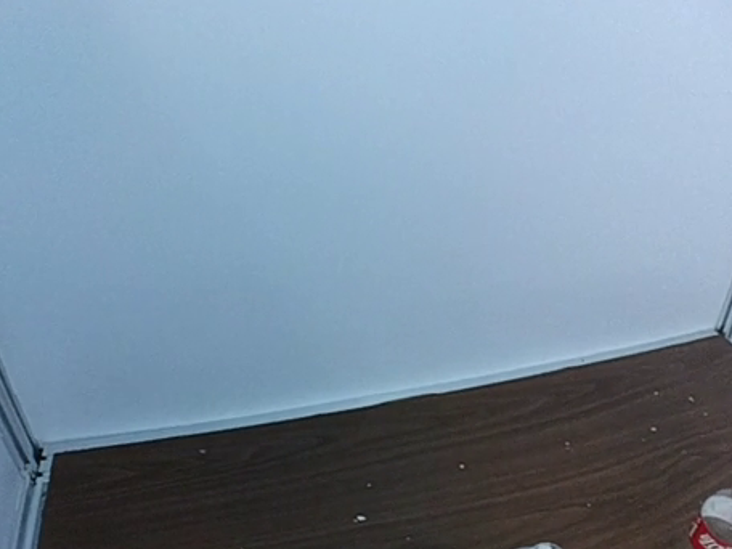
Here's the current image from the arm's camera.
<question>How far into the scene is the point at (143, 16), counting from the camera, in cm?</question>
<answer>45.5 centimetres</answer>
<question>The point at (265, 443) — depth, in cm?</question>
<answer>62.1 centimetres</answer>
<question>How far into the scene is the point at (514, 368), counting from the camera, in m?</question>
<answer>0.762 metres</answer>
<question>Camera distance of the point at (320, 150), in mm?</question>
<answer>562 millimetres</answer>
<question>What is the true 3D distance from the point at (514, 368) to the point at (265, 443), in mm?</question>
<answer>374 millimetres</answer>
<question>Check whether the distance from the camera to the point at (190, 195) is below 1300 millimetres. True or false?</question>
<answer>True</answer>
